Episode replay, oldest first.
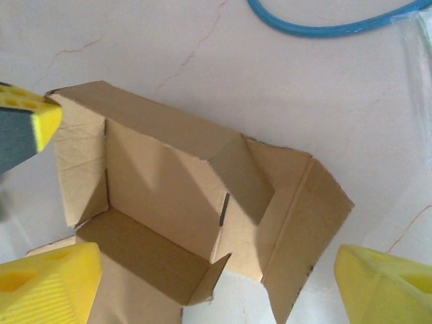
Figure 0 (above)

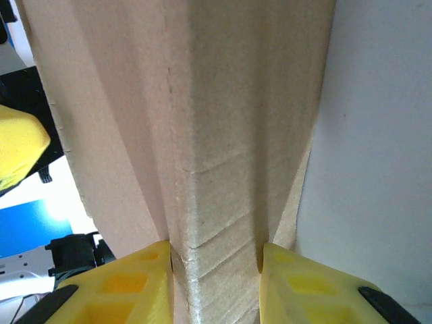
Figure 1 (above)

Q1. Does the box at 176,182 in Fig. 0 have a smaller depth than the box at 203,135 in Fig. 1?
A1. no

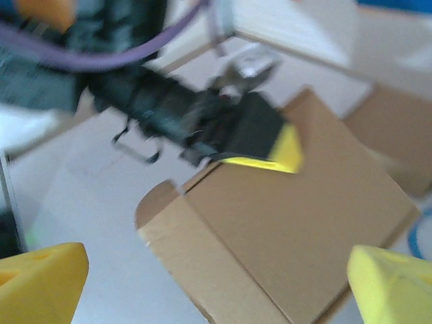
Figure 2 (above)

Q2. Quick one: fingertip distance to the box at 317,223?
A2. ~0.153 meters

